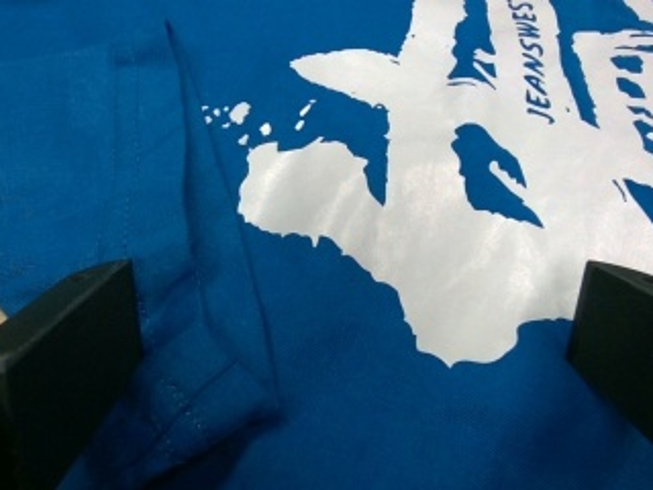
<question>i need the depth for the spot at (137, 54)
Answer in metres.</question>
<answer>Depth: 0.135 metres.</answer>
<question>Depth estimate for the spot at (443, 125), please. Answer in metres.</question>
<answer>Around 0.123 metres.</answer>
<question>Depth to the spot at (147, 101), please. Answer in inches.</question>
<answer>4.9 inches from the camera.</answer>
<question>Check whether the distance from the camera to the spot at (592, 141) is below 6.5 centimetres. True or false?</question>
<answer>False</answer>
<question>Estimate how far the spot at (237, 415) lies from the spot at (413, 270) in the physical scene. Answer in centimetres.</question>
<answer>Roughly 4.9 centimetres.</answer>
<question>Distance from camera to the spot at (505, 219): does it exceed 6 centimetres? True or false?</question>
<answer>True</answer>
